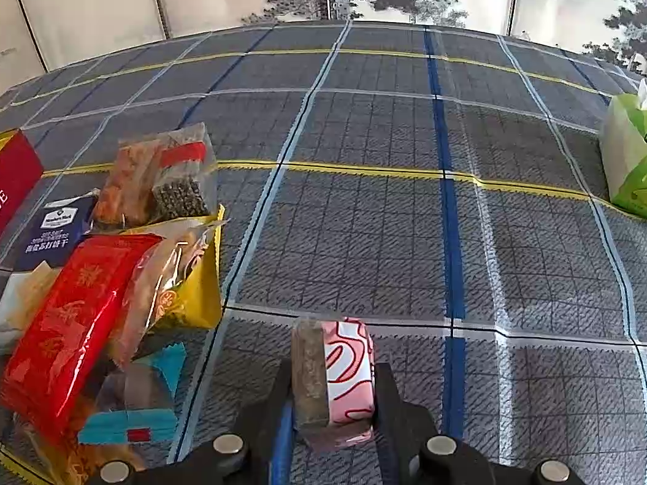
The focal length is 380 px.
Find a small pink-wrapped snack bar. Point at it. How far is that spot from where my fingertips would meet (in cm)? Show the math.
Where the fingertips would meet: pixel (335, 376), depth ~ 12.9 cm
Small pink-wrapped snack bar: pixel (331, 353), depth ~ 10.5 cm
Forward = object depth - fingertip depth = 10.5 - 12.9 = -2.4 cm
Right of the fingertips ~ -0.1 cm
Down from the fingertips ~ -1.4 cm
Distance = sqrt(forward**2 + right**2 + down**2) = sqrt((-2.4)**2 + (-0.1)**2 + (-1.4)**2) = 2.8 cm
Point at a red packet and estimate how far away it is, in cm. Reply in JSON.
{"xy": [45, 375], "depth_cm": 12.1}
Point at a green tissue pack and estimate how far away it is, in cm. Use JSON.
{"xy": [644, 146], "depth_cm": 17.0}
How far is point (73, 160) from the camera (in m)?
0.27
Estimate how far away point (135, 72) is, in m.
0.40
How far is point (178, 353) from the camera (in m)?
0.16
